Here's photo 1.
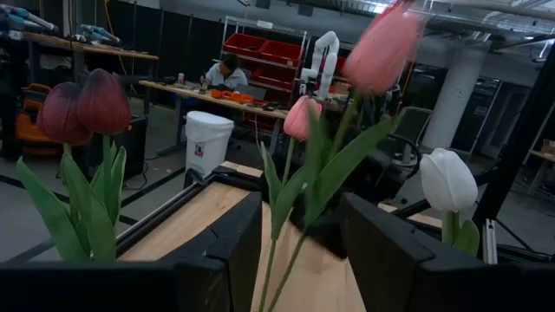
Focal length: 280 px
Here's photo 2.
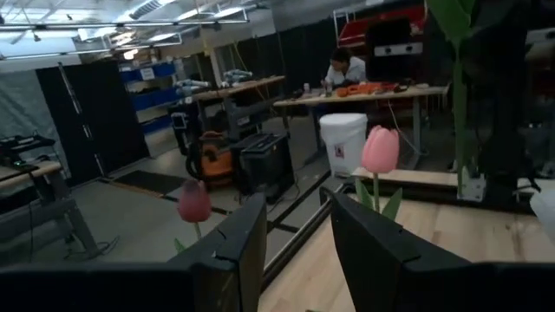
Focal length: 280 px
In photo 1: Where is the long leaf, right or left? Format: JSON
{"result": "left"}
